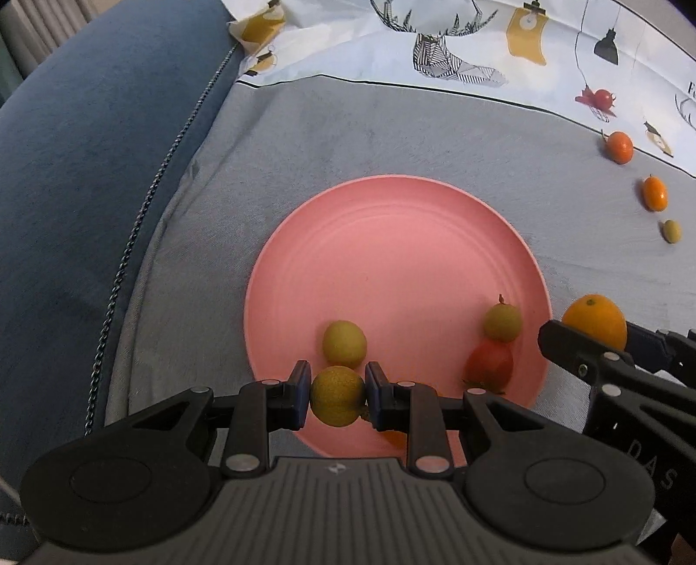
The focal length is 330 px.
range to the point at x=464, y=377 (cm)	18.7
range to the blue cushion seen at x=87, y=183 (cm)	15.8
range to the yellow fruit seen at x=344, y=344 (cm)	18.7
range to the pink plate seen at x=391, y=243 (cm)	22.4
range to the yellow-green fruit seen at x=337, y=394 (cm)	12.5
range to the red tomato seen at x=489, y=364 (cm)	17.7
